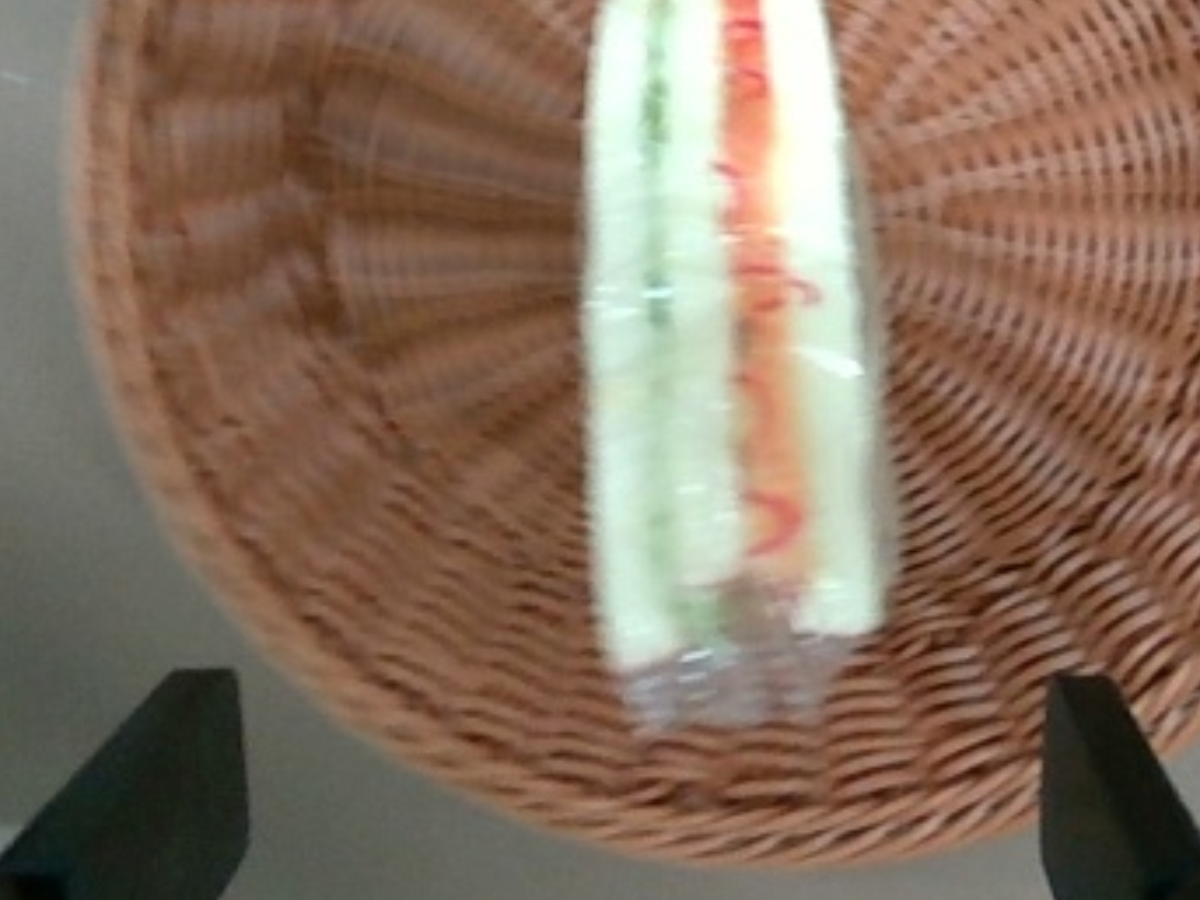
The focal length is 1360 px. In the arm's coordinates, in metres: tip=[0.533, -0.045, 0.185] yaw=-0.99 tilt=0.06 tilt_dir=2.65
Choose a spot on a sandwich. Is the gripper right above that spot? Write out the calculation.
Sandwich: pixel (732, 341)
Spot straight below the gripper: (700, 501)
Gap right in the image ≈ 0.004 m
Gap up in the image ≈ 0.022 m
Image right, in the arm's axes = (cos(yaw), sin(yaw)) = (cos(-0.99), sin(-0.99)) = (0.549, -0.836)
Image up, in the arm's axes = (-sin(yaw), cos(yaw)) = (0.836, 0.549)
Move = gap right * image right + gap up * image up = 0.004 * (0.549, -0.836) + 0.022 * (0.836, 0.549) = (0.021, 0.009) m
Goal = tip + move = (0.533, -0.045) + (0.021, 0.009) = (0.554, -0.036) m
Length of the move = sqrt(0.021^2 + 0.009^2) = 0.023 m
Lined up (within 0.02 m)? 0.023 >= 0.02, so no
